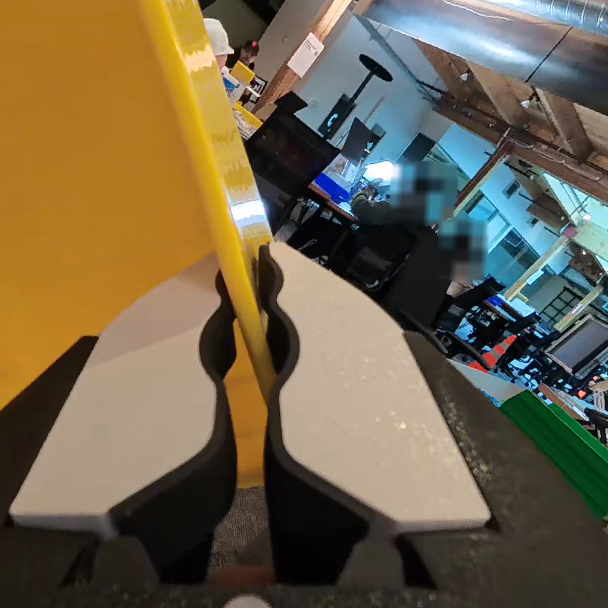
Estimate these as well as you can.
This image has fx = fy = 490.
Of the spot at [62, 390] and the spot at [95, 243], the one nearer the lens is the spot at [62, 390].
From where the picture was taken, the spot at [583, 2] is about 134.6 inches away.
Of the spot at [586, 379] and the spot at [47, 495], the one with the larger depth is the spot at [586, 379].
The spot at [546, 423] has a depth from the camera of 46.1 inches.
